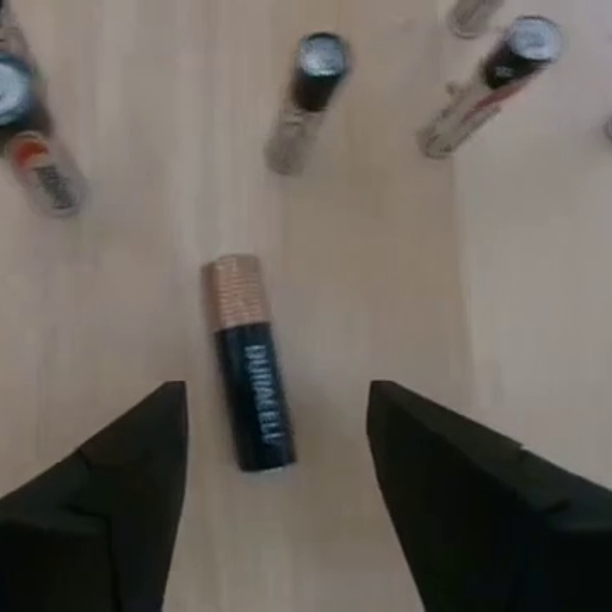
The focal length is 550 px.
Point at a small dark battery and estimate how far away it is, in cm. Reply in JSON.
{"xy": [245, 349], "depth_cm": 11.8}
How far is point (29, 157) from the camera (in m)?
0.090
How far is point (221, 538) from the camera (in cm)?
11.6
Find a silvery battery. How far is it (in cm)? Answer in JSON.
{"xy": [464, 26], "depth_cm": 13.6}
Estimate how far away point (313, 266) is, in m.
0.125
